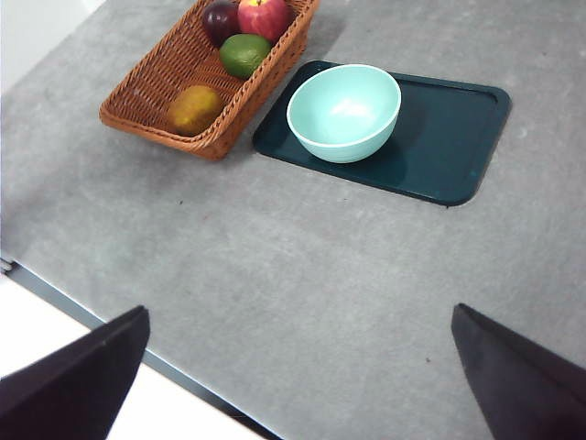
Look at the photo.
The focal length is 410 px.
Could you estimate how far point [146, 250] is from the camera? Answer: Roughly 47cm.
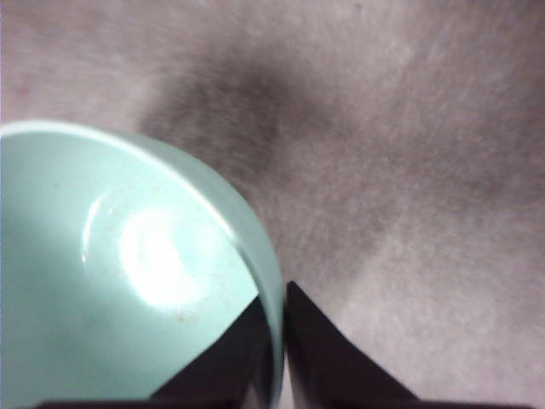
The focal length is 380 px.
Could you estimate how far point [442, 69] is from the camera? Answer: Roughly 15cm.
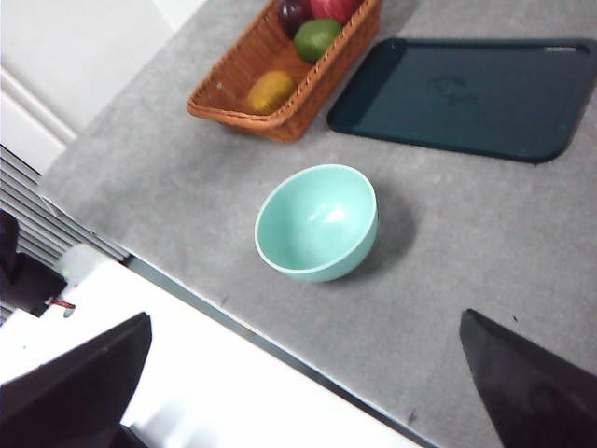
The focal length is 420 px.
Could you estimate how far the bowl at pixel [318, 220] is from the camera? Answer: Roughly 44cm.
